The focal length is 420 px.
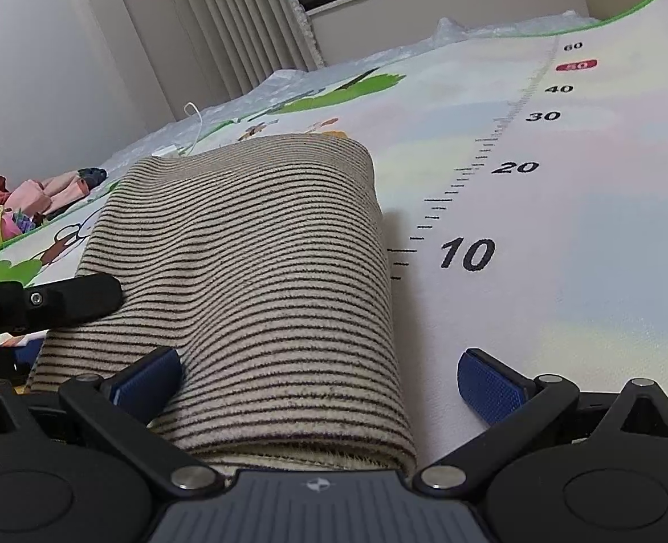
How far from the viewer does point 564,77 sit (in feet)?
1.292

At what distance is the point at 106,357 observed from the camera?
0.122 metres

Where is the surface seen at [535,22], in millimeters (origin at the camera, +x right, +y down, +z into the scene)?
(513, -614, 846)

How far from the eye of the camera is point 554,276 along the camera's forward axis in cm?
17.1

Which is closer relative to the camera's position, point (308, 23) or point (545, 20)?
point (545, 20)

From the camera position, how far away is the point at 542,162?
0.255 metres

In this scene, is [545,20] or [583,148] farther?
[545,20]

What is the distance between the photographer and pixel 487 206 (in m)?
0.237

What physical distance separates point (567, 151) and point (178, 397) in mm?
277

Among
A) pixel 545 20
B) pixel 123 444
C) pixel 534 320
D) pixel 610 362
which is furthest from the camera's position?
pixel 545 20

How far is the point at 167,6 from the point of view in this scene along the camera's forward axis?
197.9cm

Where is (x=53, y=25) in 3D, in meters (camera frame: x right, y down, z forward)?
(-1.302, -1.135, 1.411)

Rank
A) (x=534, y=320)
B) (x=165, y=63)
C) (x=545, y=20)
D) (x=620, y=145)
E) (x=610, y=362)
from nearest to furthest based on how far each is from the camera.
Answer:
(x=610, y=362), (x=534, y=320), (x=620, y=145), (x=545, y=20), (x=165, y=63)

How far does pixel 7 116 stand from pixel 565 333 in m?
1.966

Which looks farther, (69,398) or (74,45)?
(74,45)

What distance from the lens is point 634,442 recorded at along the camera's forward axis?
57 millimetres

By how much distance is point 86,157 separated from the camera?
165.6cm

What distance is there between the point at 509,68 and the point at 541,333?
18.65 inches

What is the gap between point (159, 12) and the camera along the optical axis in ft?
6.356

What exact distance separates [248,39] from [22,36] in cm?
123.9

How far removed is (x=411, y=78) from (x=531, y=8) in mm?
1562

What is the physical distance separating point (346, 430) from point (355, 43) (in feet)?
7.480

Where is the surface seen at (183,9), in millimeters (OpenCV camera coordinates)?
(-883, -1549, 2064)
